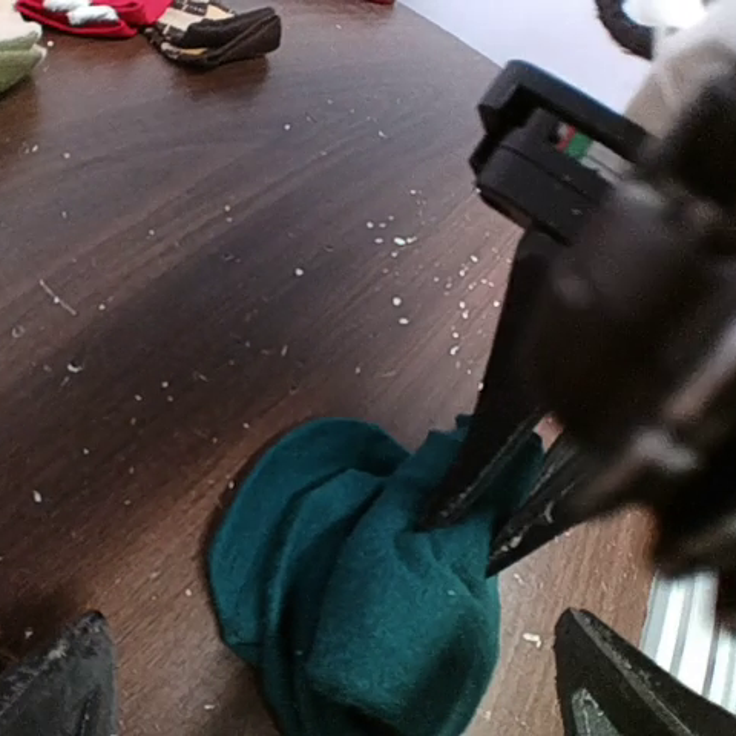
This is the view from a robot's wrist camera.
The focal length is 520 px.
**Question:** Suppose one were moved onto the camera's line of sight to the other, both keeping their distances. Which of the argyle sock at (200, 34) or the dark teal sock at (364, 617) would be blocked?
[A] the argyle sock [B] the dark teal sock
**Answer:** A

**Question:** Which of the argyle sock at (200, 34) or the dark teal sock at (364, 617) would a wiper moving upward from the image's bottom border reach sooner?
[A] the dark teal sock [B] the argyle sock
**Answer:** A

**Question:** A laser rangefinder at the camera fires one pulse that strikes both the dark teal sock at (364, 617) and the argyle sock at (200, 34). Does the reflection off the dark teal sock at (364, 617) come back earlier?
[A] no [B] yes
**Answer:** B

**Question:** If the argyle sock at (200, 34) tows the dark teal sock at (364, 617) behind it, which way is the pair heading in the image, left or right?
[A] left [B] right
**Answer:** A

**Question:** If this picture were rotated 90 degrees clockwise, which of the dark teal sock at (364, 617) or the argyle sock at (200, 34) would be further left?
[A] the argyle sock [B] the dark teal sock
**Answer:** B

